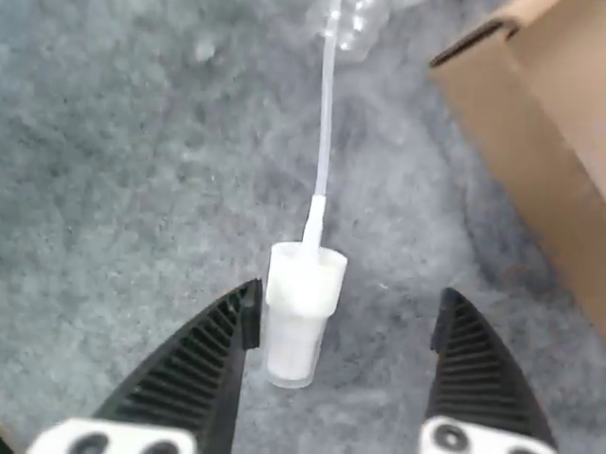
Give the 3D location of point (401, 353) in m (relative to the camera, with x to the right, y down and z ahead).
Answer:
(0.032, 0.044, 0.151)

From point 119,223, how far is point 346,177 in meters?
0.078

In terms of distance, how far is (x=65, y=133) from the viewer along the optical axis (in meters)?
0.140

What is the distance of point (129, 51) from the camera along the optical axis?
13.6cm

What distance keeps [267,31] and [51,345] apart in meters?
0.129

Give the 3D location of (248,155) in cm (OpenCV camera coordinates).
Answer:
(-2.1, -2.4, 14.2)

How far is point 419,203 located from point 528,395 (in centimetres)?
7.1

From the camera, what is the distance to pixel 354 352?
0.151 m

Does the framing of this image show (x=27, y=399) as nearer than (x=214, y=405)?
No

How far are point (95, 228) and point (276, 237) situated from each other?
61mm

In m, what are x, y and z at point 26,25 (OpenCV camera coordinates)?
(-0.090, -0.064, 0.134)

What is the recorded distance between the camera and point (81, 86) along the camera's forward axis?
138 mm

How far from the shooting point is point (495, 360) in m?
0.095

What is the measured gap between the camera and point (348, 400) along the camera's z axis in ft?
0.505

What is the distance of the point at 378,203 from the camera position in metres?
0.142

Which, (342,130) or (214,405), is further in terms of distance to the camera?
(342,130)

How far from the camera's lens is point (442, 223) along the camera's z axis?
0.143m

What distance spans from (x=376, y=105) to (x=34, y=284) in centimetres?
13.0

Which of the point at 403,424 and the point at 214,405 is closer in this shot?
the point at 214,405

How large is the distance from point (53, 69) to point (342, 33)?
3.66 inches

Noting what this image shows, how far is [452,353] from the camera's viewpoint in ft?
0.325
